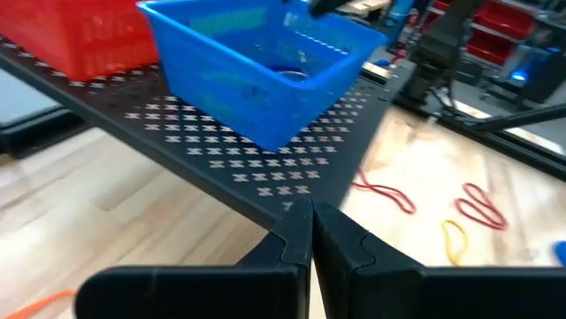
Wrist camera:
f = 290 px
**Question:** Guess how far the surface at [419, 193] is from the lens. Roughly is fine. Don't use digits.
**Answer:** forty-one centimetres

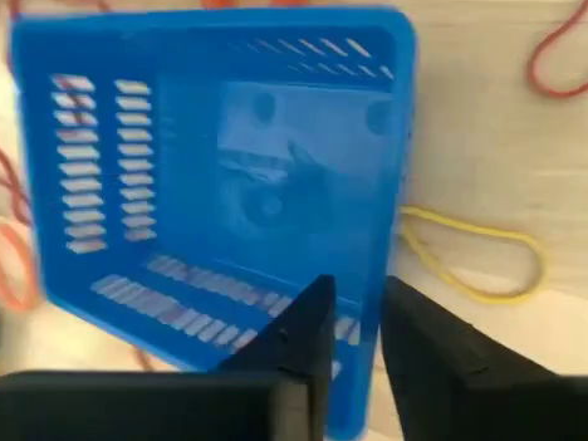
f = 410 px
**Question:** Guess how far the surface at [558, 258] is from the lens. Roughly is fine. Don't use digits.
**Answer:** thirteen centimetres

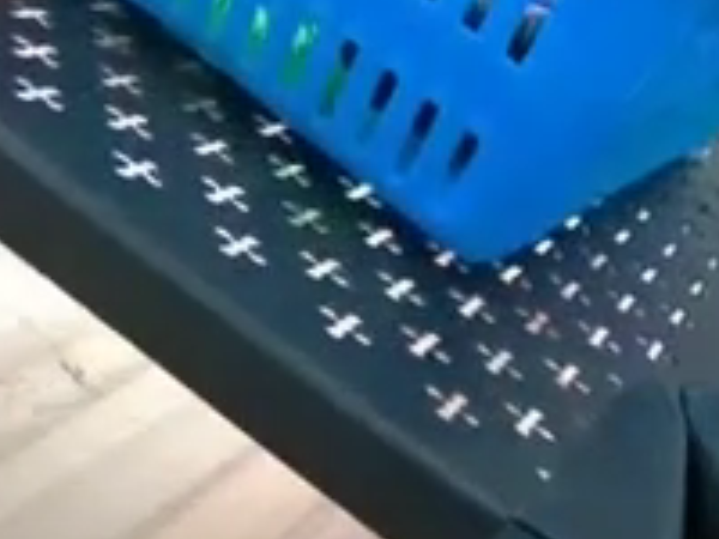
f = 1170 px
**Question:** Guess how far the surface at [257, 19] is from the lens. Roughly is fine. Don't use digits.
**Answer:** seventeen centimetres

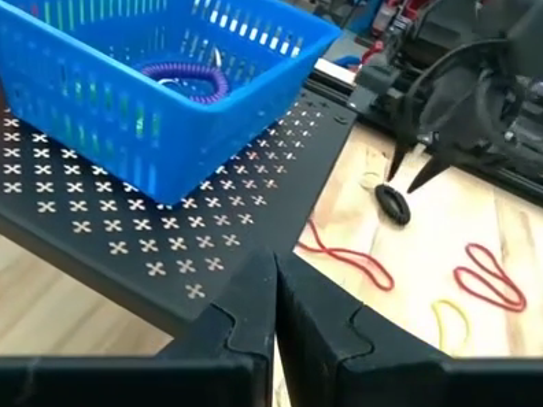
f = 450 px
**Question:** Guess how far the surface at [403, 117] is from the lens. Roughly is fine. Don't use digits.
**Answer:** forty-four centimetres

